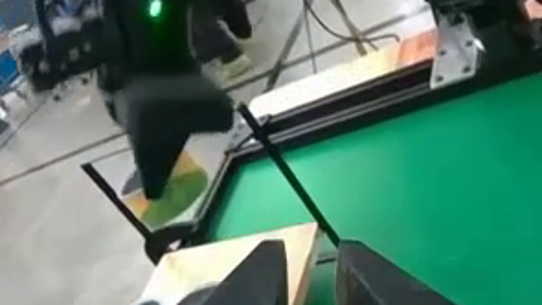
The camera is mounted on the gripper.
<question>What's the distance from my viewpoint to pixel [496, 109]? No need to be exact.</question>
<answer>about 0.58 m</answer>
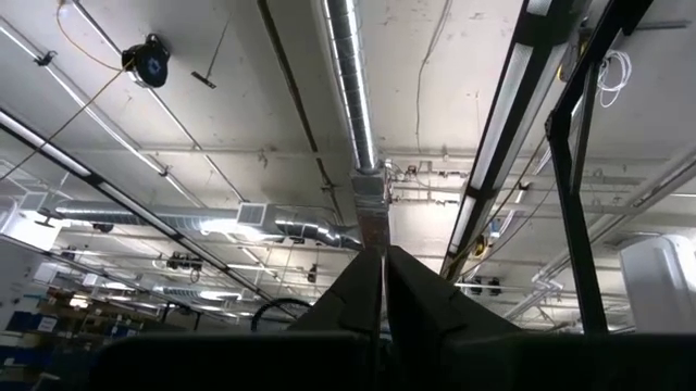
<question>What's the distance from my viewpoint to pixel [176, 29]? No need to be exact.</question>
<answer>about 2.28 m</answer>
